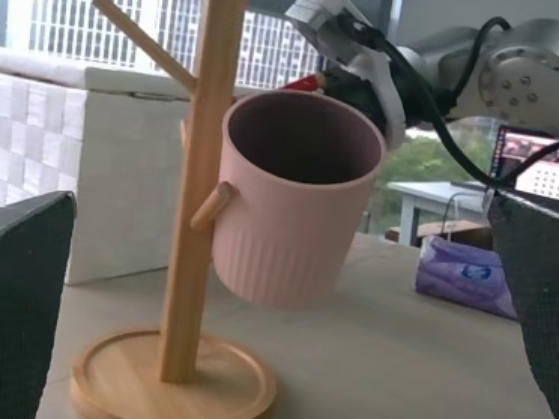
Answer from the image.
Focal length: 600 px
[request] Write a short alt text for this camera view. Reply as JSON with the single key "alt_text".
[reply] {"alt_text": "A pink ribbed cup beside a wooden stand with pegs on a table, with a robot arm behind it and buildings outside the window."}
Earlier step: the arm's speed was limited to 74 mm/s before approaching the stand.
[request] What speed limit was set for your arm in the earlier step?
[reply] 74 mm/s
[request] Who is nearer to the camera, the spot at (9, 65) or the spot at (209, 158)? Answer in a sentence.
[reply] Comparing the spot at (9, 65) with the spot at (209, 158), the nearer to the camera is the spot at (209, 158).
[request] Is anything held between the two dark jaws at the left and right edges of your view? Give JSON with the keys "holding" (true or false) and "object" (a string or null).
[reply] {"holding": false, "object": null}
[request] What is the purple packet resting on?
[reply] The table
